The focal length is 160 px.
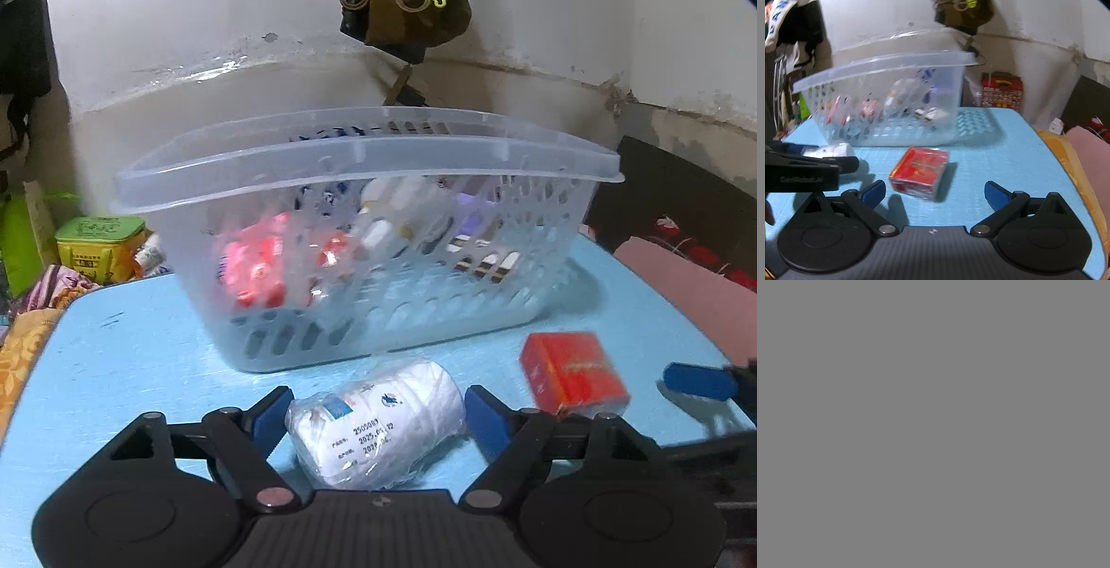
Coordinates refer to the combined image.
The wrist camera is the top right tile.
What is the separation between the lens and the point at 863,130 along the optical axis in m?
0.218

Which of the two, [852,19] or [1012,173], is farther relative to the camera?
[852,19]

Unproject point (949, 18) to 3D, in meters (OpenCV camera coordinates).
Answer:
(0.062, -0.557, 0.550)

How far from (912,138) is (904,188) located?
0.087 m

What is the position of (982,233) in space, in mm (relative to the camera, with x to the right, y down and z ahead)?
(18, 35, 53)

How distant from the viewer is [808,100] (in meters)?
0.185

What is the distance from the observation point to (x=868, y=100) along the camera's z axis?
0.186 metres

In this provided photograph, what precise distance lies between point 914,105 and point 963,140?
3.75 inches

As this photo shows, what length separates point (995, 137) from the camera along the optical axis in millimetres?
247

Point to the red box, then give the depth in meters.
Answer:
[919,172], 0.156 meters

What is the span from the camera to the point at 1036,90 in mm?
858

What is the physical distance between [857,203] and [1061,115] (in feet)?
4.130

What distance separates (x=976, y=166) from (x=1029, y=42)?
967mm

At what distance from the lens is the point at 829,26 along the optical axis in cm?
71.6

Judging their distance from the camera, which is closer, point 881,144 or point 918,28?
point 881,144

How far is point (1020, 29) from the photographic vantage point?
0.668 meters

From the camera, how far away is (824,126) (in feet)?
0.711
